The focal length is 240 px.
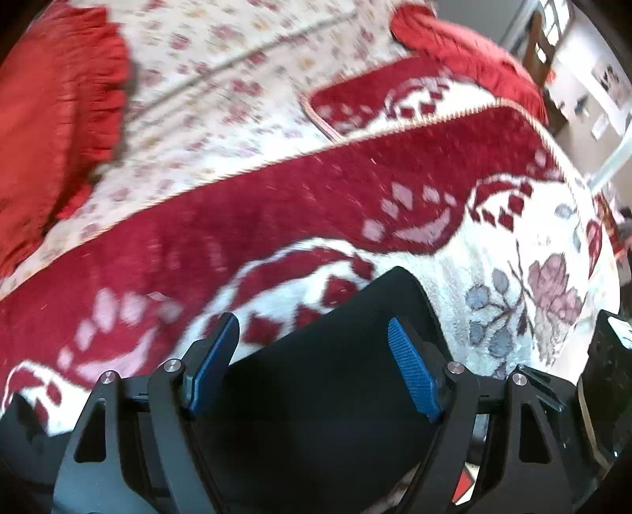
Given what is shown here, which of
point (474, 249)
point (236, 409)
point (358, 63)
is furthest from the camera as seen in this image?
point (358, 63)

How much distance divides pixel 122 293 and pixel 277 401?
0.406ft

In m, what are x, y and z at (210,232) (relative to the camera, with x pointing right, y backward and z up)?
(-0.075, -0.165, 0.019)

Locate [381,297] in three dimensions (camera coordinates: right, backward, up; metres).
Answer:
(0.038, -0.130, -0.021)

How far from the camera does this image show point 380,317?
4.91 inches

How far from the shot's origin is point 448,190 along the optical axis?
0.737ft

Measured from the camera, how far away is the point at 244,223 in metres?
0.174

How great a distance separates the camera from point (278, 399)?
104mm

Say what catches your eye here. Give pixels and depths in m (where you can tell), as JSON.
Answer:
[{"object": "red ruffled cushion", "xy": [47, 119]}, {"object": "black pants", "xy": [328, 380], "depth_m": 0.109}, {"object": "blanket", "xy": [494, 253], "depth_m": 0.198}, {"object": "flowered sheet", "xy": [221, 71], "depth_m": 0.241}]

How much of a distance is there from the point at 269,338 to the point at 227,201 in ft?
0.366

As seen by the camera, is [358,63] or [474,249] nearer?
[474,249]

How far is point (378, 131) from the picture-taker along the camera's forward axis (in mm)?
240

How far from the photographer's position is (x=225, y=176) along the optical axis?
205 mm

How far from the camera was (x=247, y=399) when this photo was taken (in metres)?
0.102

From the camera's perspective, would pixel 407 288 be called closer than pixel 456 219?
Yes

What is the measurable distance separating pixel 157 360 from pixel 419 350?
0.458 feet

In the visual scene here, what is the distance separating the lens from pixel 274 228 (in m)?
0.174

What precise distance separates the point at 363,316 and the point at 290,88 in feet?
1.165
